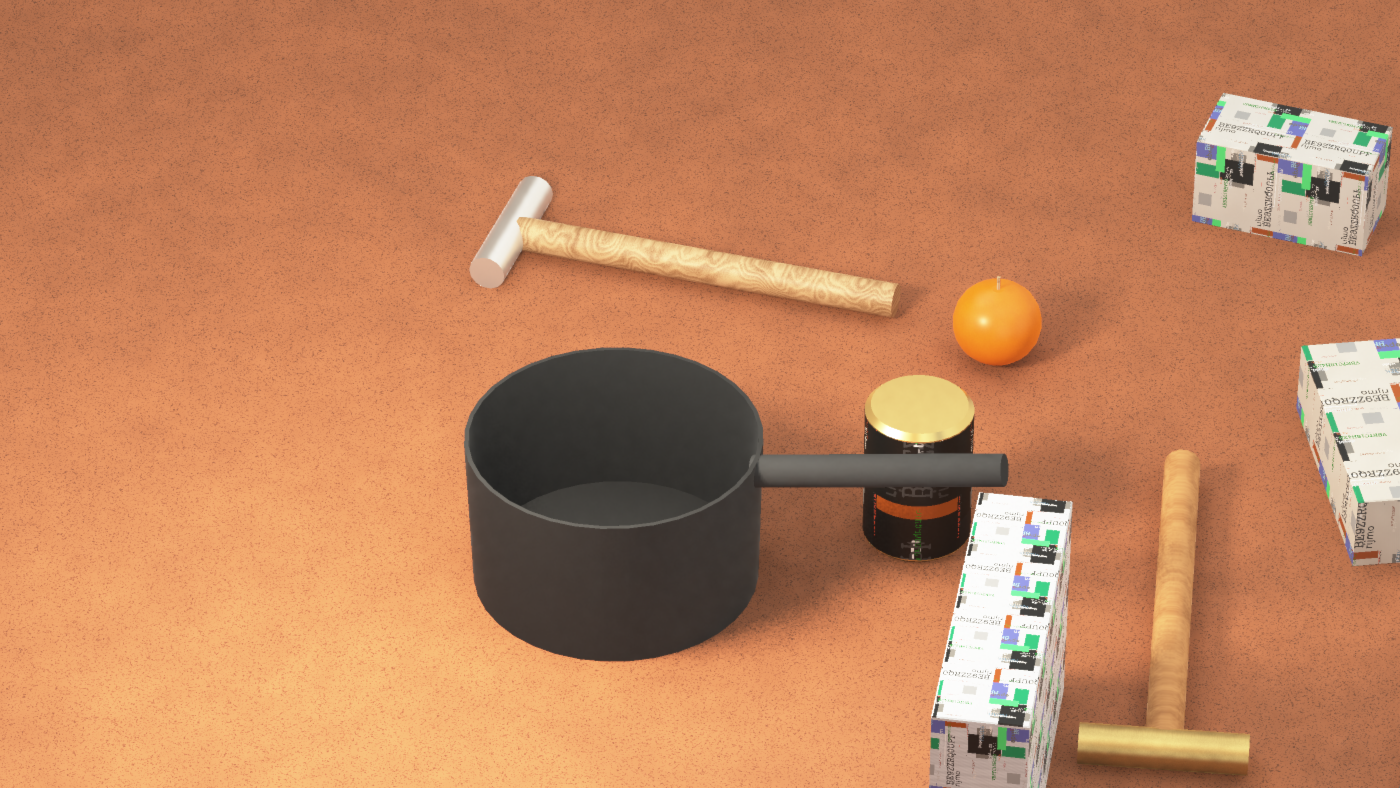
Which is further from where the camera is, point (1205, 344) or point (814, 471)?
point (1205, 344)

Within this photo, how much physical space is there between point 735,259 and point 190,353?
0.400 meters

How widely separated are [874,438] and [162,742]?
0.518 m

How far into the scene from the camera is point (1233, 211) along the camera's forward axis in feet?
12.833

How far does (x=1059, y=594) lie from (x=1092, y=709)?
0.144 metres

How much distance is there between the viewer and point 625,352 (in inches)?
142.22

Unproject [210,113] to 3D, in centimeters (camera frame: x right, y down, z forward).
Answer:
(-37.4, -21.4, 405.1)

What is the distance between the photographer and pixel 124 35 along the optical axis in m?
4.139

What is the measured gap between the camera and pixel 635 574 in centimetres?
348.0

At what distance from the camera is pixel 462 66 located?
4102 millimetres

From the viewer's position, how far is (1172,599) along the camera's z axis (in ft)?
11.598

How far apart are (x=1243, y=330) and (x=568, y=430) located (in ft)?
1.703

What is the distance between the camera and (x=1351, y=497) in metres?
3.589

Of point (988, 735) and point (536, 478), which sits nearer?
point (988, 735)

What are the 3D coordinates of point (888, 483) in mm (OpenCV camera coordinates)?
(124, 59, 3487)

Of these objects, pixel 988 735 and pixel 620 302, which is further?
pixel 620 302

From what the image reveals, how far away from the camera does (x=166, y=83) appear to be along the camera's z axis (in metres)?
4.085

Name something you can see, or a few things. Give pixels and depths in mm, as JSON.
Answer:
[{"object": "hammer", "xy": [1169, 656], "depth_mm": 3488}]
